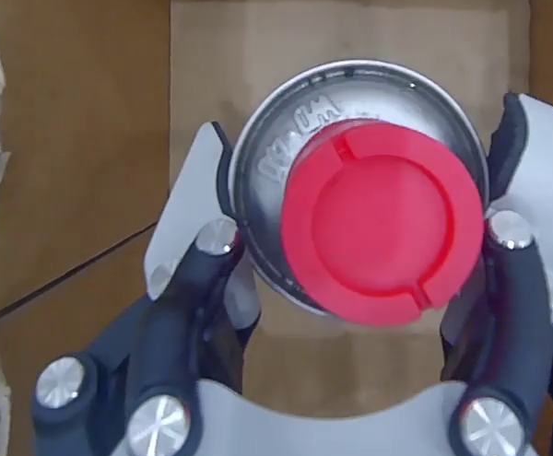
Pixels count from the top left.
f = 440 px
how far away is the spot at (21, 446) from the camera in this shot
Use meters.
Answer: Approximately 0.172 m.
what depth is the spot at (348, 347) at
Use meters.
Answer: That's 0.293 m.
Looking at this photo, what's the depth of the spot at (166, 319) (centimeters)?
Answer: Depth: 8.3 cm.
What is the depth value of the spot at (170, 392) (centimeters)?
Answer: The spot at (170, 392) sits about 7.0 cm away.
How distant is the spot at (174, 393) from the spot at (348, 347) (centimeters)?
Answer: Roughly 23.7 cm in a straight line.
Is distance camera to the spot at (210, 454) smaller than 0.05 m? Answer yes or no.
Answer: no
